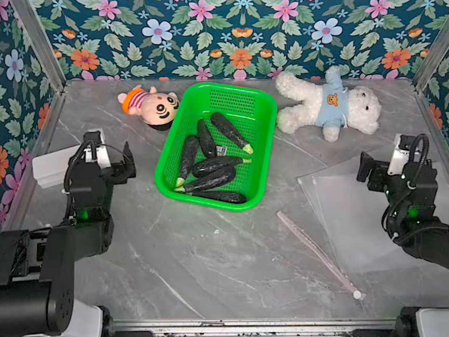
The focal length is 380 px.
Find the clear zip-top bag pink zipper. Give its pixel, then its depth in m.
(329, 261), 0.861 m
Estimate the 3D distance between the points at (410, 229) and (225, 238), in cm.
41.0
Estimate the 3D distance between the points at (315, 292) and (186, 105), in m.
0.566
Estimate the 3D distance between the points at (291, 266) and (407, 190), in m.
0.323
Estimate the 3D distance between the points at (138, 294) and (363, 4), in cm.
93.4
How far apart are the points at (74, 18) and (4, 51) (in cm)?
20.5
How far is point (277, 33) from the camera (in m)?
1.129
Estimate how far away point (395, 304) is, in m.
0.807
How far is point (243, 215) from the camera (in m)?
0.935
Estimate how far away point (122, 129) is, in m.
1.103
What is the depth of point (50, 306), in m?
0.439
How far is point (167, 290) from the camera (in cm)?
82.9
